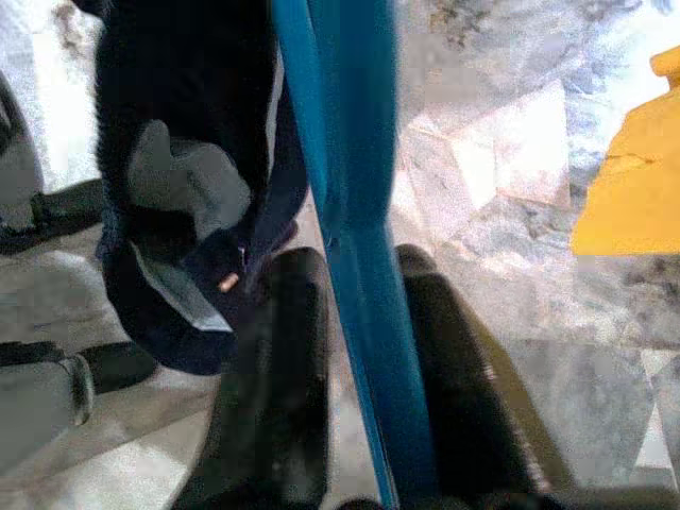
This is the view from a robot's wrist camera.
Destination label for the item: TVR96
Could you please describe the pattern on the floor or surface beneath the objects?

The surface has a mottled, marble-like pattern in grey and white, with some angular shapes.

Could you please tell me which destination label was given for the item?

The label is TVR96.

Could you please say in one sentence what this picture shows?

A long blue object is seen between two dark gripper fingers above a mottled grey and white surface, with dark fabric on the left and a yellow item on the right.

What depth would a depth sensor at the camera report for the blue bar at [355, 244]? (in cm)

5.9 centimetres

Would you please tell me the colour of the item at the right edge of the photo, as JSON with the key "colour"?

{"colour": "yellow"}

